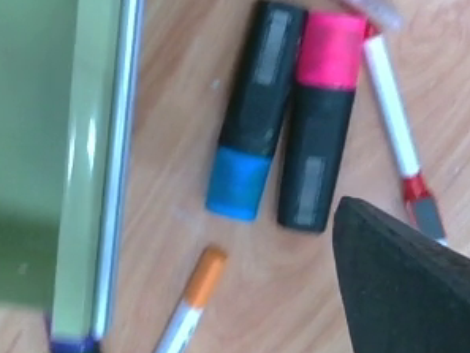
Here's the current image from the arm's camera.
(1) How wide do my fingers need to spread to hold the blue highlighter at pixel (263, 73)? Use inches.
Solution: Best guess: 1.0 inches.
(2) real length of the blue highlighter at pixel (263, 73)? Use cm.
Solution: around 10.2 centimetres
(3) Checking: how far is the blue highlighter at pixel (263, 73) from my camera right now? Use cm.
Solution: It's about 31.7 centimetres away.
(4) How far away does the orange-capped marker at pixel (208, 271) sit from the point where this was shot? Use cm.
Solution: Around 34.5 centimetres.
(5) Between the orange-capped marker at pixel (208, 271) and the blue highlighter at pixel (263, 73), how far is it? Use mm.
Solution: Roughly 104 millimetres.
